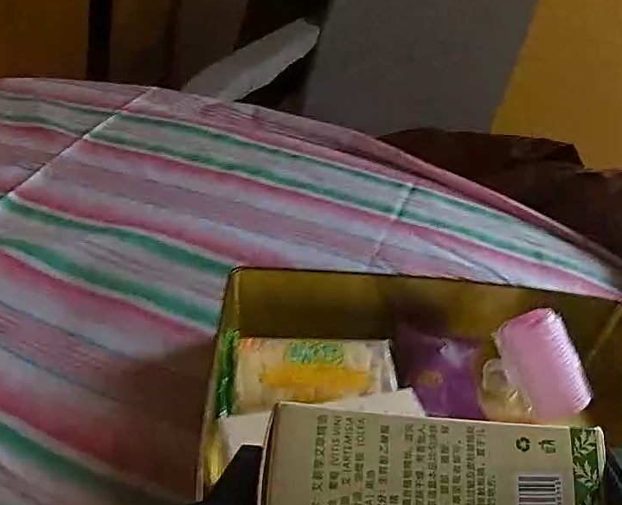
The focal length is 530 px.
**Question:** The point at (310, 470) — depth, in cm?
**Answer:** ~9.3cm

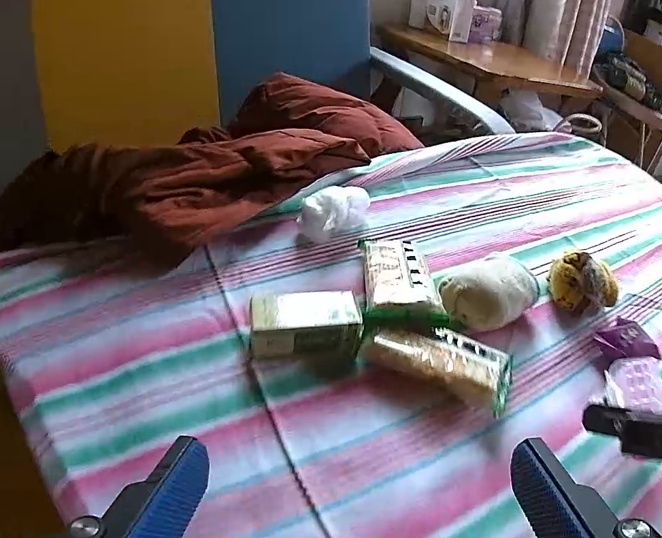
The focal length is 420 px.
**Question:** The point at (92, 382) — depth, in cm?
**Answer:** ~24.9cm

